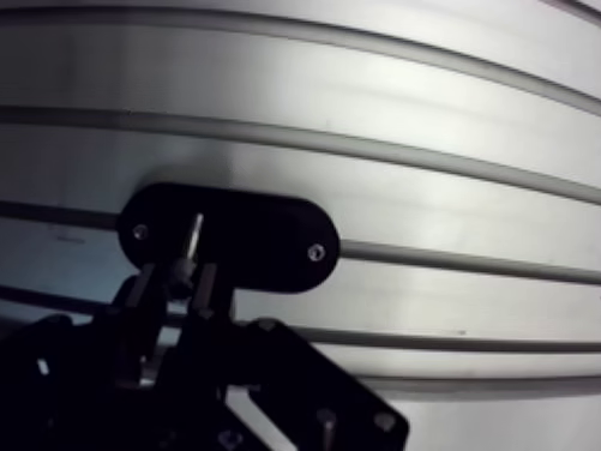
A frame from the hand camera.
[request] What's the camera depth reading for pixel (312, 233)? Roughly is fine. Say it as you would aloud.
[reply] Twenty-one centimetres.
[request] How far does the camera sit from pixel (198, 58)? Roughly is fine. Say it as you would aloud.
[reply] Nineteen centimetres.
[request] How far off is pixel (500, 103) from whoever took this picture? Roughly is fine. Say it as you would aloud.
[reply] Twenty-one centimetres.
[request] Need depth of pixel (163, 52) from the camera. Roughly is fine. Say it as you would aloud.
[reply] Nineteen centimetres.
